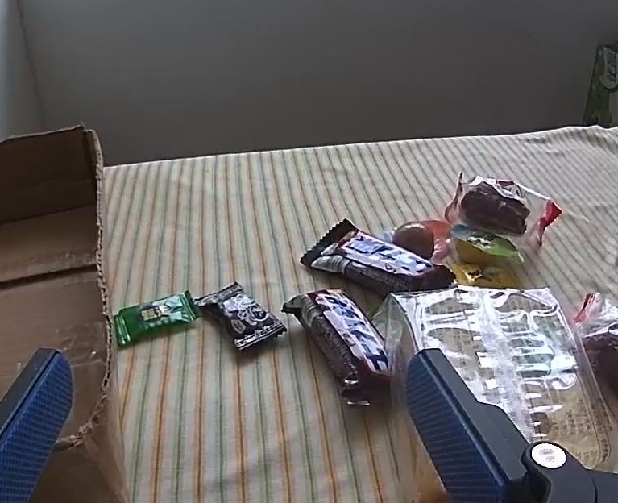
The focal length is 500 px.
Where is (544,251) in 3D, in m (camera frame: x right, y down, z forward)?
(0.164, 0.002, 0.317)

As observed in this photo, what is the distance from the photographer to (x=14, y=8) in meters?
0.588

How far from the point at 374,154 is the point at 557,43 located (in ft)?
2.285

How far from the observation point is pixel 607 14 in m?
0.815

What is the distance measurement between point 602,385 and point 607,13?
0.938 metres

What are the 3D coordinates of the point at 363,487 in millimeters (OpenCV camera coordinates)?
(25, 97, 188)

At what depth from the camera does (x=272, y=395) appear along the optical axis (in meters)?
0.225

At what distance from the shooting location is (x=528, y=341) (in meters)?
0.199

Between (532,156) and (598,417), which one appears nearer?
(598,417)

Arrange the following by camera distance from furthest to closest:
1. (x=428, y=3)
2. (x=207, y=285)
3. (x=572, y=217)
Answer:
(x=428, y=3) > (x=572, y=217) > (x=207, y=285)

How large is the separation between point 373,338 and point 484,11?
0.771m

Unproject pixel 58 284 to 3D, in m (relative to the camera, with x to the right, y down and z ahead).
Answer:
(-0.150, 0.022, 0.271)

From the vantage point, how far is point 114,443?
15.3 cm

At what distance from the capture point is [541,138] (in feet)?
1.470

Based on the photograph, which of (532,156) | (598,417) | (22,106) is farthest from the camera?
(22,106)

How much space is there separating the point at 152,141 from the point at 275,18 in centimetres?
29.4

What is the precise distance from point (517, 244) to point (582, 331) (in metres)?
0.102

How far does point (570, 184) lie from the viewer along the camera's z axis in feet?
1.270

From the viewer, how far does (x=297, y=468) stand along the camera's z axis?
0.639 ft

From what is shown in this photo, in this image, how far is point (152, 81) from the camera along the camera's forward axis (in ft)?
2.419

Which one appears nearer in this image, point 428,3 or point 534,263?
point 534,263

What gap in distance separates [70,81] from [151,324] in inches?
24.73

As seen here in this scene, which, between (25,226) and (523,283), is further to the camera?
(25,226)
